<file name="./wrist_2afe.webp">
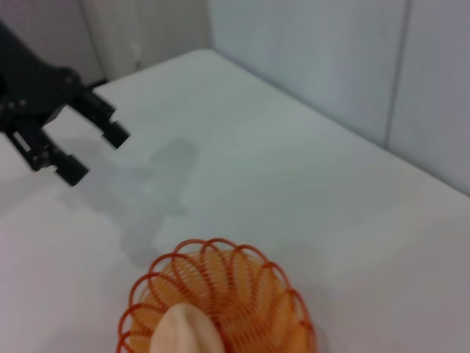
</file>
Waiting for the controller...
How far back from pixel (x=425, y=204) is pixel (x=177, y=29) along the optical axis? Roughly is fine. The distance from the camera to pixel (x=177, y=29) exceeds that to pixel (x=425, y=204) by 0.75 m.
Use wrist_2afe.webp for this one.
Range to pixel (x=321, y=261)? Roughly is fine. In camera coordinates, pixel (x=321, y=261) has a depth of 0.44 m.
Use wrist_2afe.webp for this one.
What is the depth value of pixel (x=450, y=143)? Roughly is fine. The depth of pixel (x=450, y=143) is 0.48 m.
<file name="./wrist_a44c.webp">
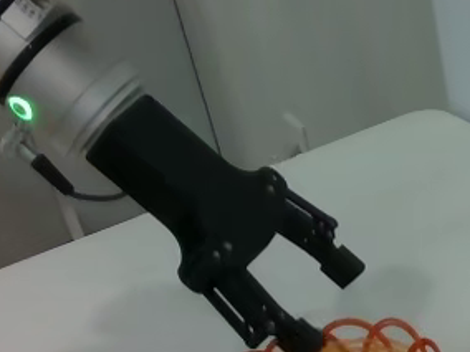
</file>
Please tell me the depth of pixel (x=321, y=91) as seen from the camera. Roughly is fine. Pixel (x=321, y=91) is at a depth of 1.56 m.
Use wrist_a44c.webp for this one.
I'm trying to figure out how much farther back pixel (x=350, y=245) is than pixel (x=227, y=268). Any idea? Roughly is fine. From the viewpoint, pixel (x=350, y=245) is farther than pixel (x=227, y=268) by approximately 0.25 m.
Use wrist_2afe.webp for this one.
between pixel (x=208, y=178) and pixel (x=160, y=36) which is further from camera When pixel (x=208, y=178) and pixel (x=160, y=36) are compared by camera distance, the farther is pixel (x=160, y=36).
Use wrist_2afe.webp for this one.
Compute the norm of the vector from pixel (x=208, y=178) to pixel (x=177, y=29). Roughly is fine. The estimated distance from pixel (x=177, y=29) to pixel (x=208, y=178) is 0.81 m.
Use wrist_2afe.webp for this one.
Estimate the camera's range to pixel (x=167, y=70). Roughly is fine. Along the camera's viewing axis, pixel (x=167, y=70) is 0.79 m out.
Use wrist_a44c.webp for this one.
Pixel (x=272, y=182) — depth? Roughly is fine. From the lens, pixel (x=272, y=182) is about 0.49 m away.
